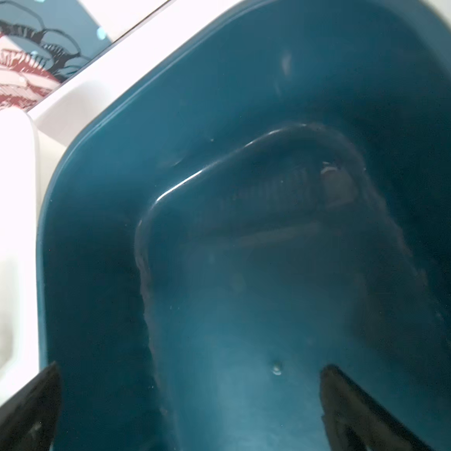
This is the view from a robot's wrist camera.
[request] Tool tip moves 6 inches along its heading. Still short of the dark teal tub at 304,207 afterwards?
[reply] No
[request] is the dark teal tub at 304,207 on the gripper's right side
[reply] Yes
